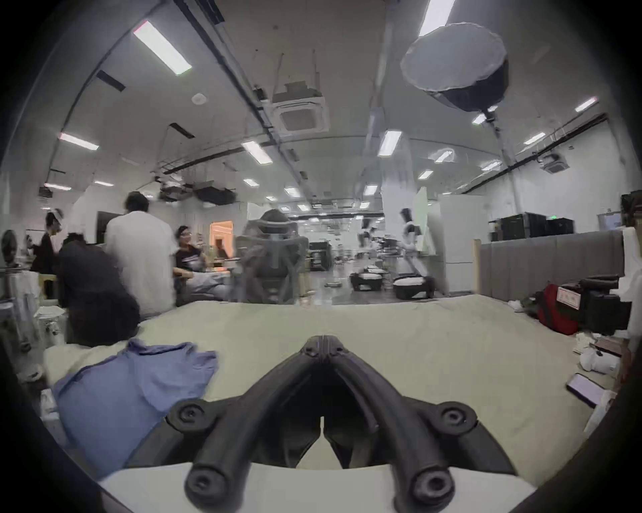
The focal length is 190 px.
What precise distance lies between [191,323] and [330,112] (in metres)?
5.509

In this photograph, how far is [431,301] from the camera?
1.010 metres

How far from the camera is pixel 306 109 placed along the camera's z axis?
2.559m

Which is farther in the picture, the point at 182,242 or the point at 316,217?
the point at 316,217

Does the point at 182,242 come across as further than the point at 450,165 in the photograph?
No

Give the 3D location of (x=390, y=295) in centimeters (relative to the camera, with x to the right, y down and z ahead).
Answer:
(127.0, 70.6, 332.2)

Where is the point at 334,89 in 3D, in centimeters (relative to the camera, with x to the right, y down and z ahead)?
(29.8, -392.4, 331.6)

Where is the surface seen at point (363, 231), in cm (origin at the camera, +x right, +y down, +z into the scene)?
(87.3, -52.7, 389.0)

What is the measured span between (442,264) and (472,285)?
691 mm

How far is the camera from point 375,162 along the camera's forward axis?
21.291 ft

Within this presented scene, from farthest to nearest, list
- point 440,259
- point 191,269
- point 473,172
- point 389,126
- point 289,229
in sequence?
point 473,172
point 389,126
point 440,259
point 191,269
point 289,229

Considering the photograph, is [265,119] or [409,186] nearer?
[265,119]

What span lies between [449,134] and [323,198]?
18.685ft

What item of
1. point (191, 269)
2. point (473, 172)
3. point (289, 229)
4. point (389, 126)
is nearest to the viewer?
point (289, 229)

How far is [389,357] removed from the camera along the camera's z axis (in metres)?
0.476

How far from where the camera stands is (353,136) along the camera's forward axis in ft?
17.126

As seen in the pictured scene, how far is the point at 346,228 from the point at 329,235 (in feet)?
2.445

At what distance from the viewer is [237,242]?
3.554 feet

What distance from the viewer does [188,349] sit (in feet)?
1.555

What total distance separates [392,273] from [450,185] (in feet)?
16.427

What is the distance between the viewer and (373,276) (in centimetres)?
383.8

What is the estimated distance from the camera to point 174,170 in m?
4.758

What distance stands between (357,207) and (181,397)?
25.618ft
